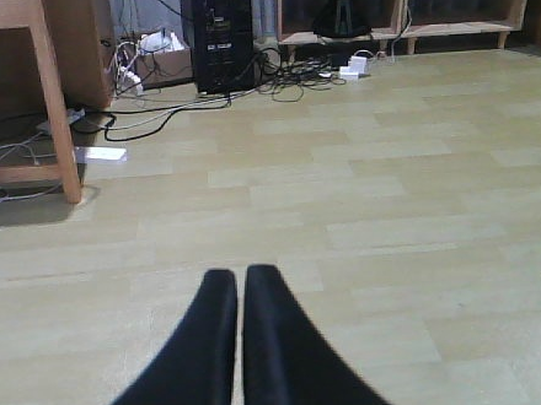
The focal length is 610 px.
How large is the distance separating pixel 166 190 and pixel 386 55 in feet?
5.138

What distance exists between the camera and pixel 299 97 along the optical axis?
2595mm

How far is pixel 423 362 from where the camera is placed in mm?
1331

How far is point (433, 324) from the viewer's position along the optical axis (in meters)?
1.426

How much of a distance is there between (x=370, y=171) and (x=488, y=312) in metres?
0.698

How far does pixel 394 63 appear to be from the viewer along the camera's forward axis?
9.625 feet

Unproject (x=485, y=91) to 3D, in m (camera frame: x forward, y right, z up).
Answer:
(2.598, 0.903, 0.471)

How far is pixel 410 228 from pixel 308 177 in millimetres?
407

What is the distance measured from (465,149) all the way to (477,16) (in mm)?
1305

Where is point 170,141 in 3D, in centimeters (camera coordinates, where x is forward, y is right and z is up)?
(226.2, -37.6, 22.8)

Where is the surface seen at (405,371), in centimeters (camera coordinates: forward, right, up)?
(131.1, 27.7, -34.7)

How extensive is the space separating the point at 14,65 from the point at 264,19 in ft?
4.525

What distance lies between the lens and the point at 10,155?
7.125 ft

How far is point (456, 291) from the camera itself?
151.7cm

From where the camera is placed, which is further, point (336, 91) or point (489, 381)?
point (336, 91)

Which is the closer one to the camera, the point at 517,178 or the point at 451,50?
the point at 517,178

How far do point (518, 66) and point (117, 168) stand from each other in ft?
6.236

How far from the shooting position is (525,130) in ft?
7.447

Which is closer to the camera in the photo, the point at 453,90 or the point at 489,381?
the point at 489,381

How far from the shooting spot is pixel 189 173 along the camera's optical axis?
204.1 cm

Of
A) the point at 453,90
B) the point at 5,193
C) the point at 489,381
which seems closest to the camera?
the point at 489,381

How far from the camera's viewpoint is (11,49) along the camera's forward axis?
2.364 m

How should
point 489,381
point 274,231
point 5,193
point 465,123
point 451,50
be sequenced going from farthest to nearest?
point 451,50
point 465,123
point 5,193
point 274,231
point 489,381
